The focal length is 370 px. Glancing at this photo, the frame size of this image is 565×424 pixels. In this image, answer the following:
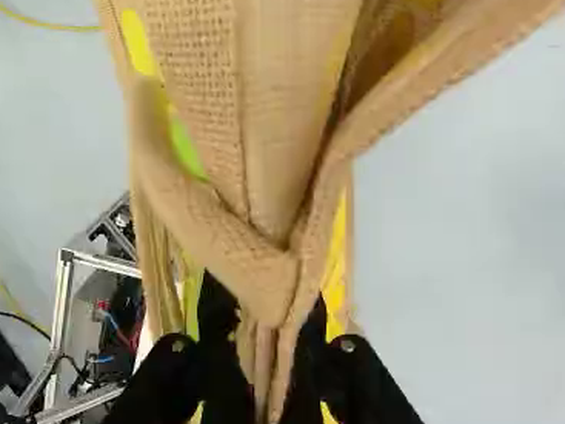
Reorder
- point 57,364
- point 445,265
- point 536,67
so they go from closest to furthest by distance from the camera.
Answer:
point 57,364
point 536,67
point 445,265

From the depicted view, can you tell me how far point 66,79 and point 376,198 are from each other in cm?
105.3

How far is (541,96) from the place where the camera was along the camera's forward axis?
3.696 feet

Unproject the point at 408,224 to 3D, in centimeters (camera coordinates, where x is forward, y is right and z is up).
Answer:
(128.1, 42.4, -3.9)

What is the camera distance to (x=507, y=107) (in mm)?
1137

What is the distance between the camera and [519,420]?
163.3cm

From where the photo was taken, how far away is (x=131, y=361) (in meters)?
0.84

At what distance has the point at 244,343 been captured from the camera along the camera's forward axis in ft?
0.41

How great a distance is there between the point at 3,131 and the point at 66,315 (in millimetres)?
783

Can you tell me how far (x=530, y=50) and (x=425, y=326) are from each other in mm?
983

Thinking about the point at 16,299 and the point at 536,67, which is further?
the point at 16,299

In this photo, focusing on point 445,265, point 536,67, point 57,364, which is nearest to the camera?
point 57,364

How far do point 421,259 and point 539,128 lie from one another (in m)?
0.55

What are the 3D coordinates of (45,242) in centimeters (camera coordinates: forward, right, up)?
(128.0, -85.5, -11.0)

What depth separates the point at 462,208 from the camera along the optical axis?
126.3cm

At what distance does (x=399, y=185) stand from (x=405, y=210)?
0.09 meters

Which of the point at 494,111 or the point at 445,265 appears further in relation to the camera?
the point at 445,265

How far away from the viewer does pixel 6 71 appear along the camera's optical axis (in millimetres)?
1057

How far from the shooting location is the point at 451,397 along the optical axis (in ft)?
5.18

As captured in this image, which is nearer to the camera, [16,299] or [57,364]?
[57,364]

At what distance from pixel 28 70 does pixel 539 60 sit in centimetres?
153.3

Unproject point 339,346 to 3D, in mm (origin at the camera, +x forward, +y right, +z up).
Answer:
(129, 19, -45)

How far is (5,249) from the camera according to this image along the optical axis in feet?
4.22
